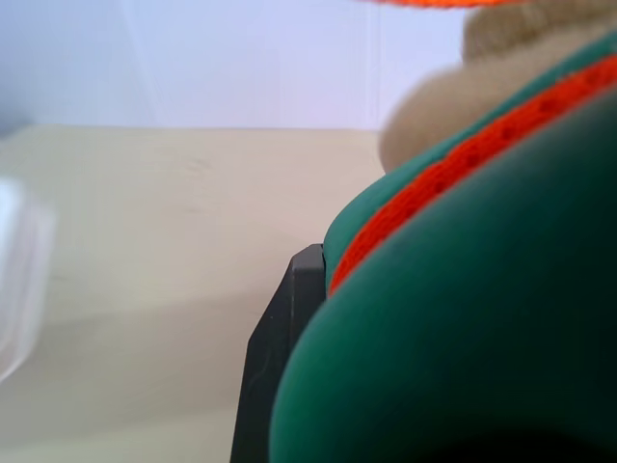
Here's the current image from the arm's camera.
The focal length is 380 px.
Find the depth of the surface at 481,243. 2.5 inches.
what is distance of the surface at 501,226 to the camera 2.5 inches.
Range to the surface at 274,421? 2.4 inches.
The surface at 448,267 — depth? 2.5 inches.
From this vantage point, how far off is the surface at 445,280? 2.4 inches.
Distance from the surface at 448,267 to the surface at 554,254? 0.7 inches.
